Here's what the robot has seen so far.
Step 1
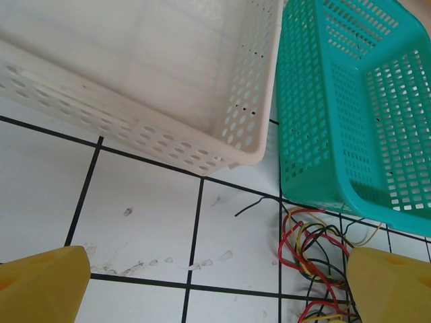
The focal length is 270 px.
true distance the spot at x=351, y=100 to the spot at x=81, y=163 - 419mm
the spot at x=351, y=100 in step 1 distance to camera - 442mm
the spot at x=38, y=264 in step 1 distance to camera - 76mm
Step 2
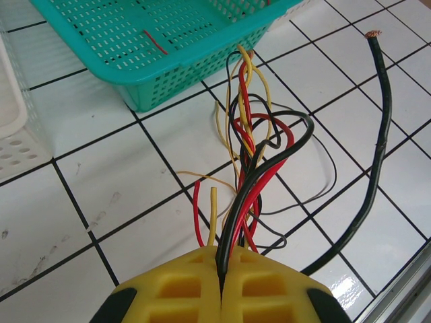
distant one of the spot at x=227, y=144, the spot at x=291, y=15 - the spot at x=291, y=15
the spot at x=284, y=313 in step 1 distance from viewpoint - 259mm
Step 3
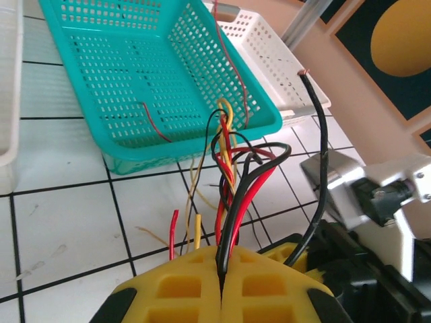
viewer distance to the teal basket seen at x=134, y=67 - 451mm
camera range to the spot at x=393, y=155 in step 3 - 656mm
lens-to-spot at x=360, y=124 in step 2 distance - 359mm
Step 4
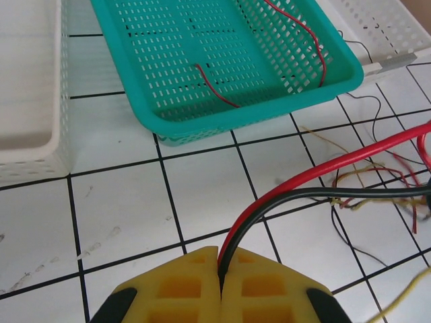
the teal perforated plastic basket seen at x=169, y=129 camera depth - 214mm
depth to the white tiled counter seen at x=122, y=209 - 281mm
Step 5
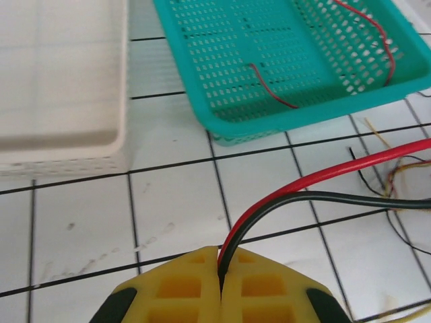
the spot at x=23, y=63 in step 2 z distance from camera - 322mm
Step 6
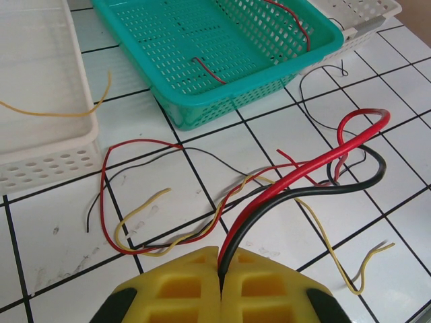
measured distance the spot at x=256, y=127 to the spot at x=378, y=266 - 229mm
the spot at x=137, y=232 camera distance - 284mm
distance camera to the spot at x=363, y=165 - 380mm
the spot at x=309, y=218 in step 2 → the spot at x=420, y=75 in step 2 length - 327mm
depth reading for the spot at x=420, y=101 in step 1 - 390mm
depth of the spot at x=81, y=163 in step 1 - 215mm
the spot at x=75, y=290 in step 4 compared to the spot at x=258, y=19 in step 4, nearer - the spot at x=75, y=290 in step 4
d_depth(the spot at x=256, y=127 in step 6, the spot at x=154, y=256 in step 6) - 104mm
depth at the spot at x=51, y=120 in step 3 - 337mm
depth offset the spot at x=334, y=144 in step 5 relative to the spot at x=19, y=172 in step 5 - 86mm
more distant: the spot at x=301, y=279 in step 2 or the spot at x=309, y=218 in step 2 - the spot at x=309, y=218 in step 2
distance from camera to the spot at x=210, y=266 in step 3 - 76mm
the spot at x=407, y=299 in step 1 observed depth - 67mm
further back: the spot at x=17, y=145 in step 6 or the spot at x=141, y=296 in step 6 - the spot at x=17, y=145 in step 6
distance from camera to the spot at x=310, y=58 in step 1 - 284mm
